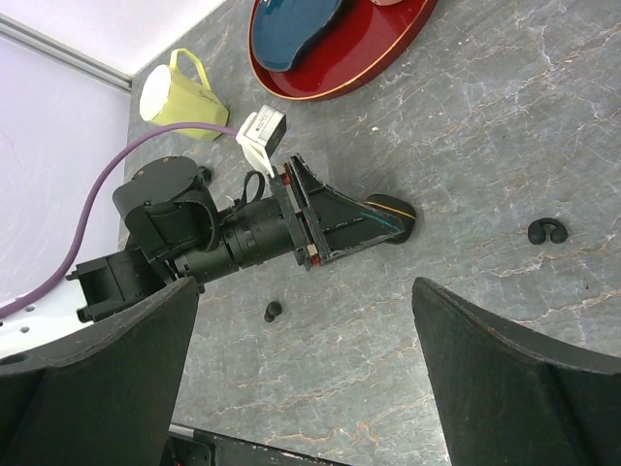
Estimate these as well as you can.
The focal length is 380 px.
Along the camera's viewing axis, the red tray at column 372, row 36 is 442 millimeters out.
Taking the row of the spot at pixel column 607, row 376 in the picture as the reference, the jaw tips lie above it.
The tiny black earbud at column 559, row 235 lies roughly 243 millimeters from the fingertips.
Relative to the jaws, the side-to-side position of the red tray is 79 millimeters to the right.
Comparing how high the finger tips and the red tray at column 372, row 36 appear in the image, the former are lower.
